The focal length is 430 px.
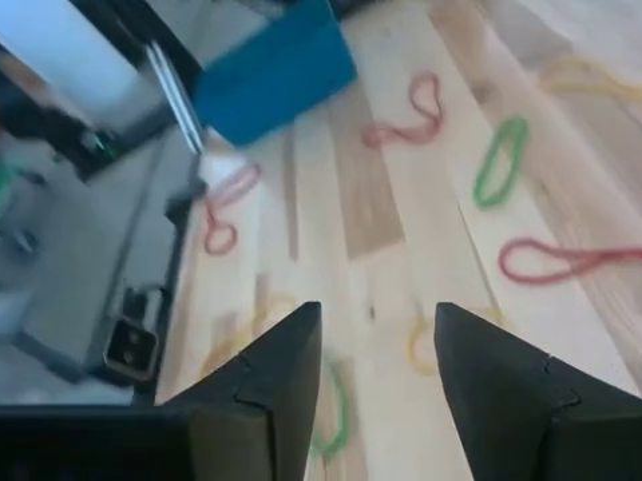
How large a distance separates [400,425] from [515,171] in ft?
0.602

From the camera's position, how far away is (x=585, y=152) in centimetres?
27.1

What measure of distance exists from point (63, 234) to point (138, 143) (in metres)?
2.660

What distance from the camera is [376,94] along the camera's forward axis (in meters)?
0.439

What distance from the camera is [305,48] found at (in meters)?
0.441

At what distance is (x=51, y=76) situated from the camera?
11.636ft

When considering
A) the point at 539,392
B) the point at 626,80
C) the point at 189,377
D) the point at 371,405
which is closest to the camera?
the point at 539,392

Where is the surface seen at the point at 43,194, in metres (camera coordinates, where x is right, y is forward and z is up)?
(-2.279, 3.643, 0.379)

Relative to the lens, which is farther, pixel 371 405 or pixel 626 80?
pixel 626 80

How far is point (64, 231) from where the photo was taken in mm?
2968

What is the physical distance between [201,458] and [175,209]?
51.0 cm

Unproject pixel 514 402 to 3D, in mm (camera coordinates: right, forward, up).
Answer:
(31, 67, -26)

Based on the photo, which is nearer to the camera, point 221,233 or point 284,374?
point 284,374

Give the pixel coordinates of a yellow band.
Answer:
(424, 340)

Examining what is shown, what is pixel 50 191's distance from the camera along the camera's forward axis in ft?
11.847

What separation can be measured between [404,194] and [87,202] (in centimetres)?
320.0

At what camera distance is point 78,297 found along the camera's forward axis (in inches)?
92.13

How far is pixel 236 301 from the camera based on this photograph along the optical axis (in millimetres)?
371
